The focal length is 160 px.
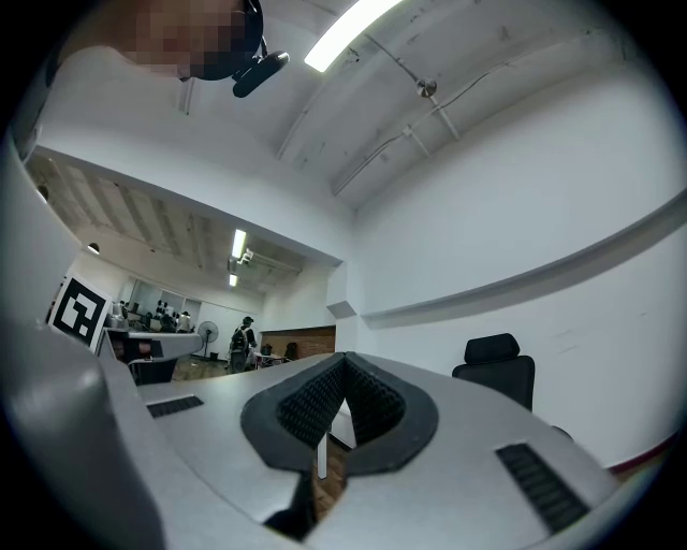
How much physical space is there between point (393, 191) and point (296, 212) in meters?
1.247

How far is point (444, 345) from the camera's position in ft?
3.651

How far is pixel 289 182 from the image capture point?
184.7cm

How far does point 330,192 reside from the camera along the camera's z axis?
7.432ft

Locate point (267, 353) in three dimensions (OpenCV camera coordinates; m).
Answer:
(-1.973, 2.017, 3.677)

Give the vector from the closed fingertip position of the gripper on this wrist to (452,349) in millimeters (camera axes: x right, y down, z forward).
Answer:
(837, 524, 948)

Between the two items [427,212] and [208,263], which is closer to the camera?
[427,212]

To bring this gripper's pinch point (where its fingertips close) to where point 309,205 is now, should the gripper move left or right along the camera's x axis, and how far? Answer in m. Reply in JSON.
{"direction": "left", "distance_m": 0.443}

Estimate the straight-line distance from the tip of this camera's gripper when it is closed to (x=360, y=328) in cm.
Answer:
169.8

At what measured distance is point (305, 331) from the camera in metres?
3.115

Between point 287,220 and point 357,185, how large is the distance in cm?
113.0

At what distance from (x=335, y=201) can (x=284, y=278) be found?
340.8 centimetres

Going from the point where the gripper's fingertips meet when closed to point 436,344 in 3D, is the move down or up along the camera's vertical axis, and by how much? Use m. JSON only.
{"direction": "down", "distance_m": 0.516}

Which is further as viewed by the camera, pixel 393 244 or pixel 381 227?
pixel 381 227

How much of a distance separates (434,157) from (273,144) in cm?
211.7

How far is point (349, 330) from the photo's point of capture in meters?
1.788

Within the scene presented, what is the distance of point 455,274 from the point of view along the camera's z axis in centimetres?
107.0

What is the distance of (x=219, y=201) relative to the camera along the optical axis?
1.243 meters

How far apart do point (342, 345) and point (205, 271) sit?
696.5 centimetres

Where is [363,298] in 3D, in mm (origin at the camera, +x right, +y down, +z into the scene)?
(206, 260, 1806)

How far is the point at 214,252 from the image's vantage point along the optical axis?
4676 mm

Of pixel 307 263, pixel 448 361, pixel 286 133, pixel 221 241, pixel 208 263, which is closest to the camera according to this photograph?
pixel 448 361

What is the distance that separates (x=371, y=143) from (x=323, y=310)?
247.1 centimetres

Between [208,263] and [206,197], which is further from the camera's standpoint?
[208,263]

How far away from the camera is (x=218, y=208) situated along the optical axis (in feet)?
4.017

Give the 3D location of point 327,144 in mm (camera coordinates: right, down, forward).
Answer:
(-224, -1707, 1776)

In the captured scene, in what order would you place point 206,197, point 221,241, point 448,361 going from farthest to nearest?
point 221,241 → point 206,197 → point 448,361
